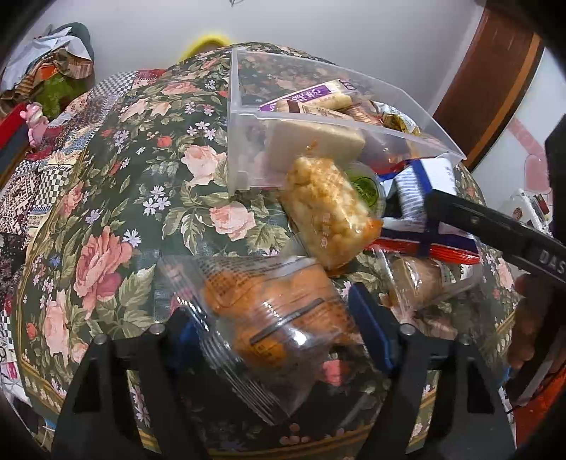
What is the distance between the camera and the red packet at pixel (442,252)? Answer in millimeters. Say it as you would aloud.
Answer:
One hundred twenty millimetres.
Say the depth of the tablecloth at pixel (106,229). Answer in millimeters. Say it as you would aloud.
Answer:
One hundred eighteen millimetres.
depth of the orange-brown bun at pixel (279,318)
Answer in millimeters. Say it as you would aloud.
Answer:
Eighty-three millimetres.
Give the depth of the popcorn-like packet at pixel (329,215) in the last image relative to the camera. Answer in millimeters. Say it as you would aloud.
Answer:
One hundred twenty-six millimetres.
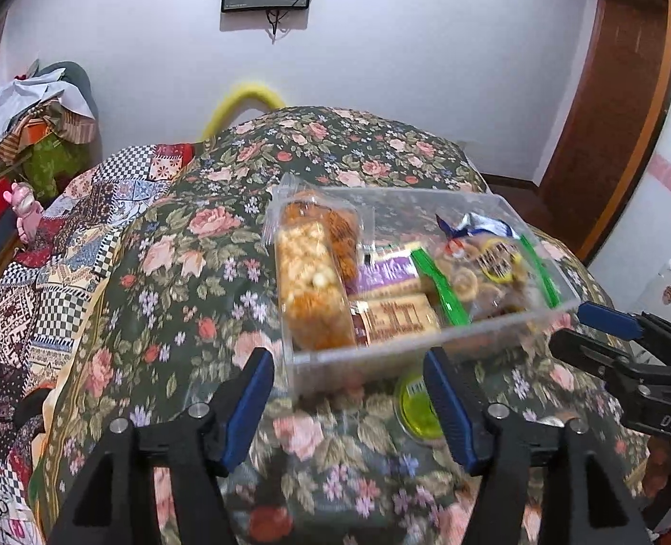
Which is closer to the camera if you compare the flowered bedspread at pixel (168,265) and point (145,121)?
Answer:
The flowered bedspread at pixel (168,265).
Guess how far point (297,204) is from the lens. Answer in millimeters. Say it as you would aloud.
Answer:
One hundred ninety-seven millimetres.
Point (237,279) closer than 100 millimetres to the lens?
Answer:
No.
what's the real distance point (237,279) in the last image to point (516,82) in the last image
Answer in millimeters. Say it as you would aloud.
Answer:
Two thousand eleven millimetres.
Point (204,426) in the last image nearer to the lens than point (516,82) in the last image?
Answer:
Yes.
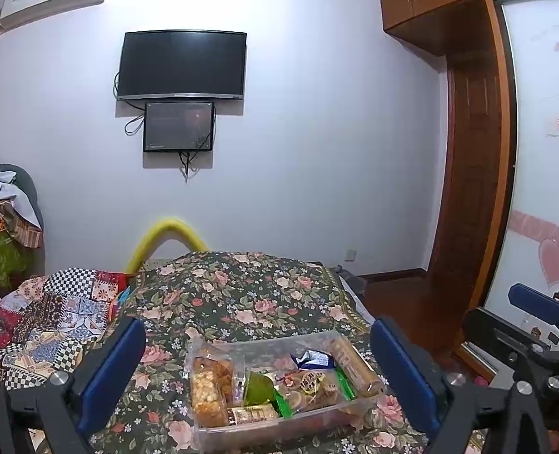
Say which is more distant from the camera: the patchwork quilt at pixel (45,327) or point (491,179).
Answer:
Point (491,179).
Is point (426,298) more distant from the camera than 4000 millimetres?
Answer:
No.
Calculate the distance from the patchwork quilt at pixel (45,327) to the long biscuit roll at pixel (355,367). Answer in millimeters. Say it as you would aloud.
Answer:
Nine hundred thirty-one millimetres.
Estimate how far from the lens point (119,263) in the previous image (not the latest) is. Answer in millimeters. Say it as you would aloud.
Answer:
Two hundred ninety-six millimetres.
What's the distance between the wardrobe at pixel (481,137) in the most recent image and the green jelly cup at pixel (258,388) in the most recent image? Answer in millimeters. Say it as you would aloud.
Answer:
Two thousand one hundred ninety-three millimetres.
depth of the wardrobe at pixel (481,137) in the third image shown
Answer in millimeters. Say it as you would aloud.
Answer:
One thousand six hundred seven millimetres.
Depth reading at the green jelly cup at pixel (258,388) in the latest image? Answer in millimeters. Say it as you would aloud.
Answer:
Three hundred eighteen millimetres.
